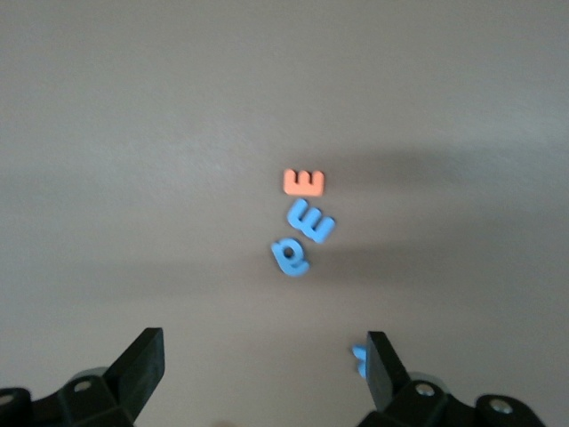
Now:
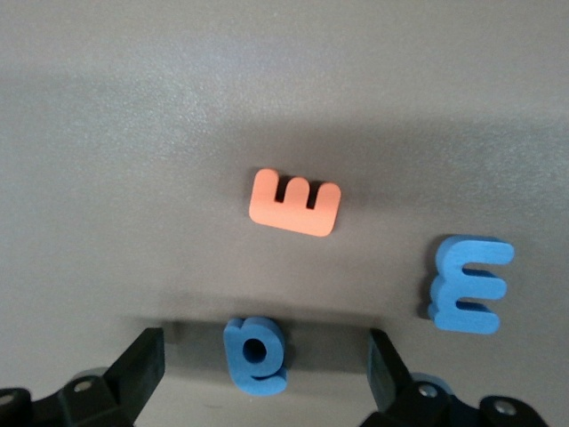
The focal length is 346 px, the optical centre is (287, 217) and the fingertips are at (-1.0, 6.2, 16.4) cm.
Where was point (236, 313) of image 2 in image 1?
[276, 238]
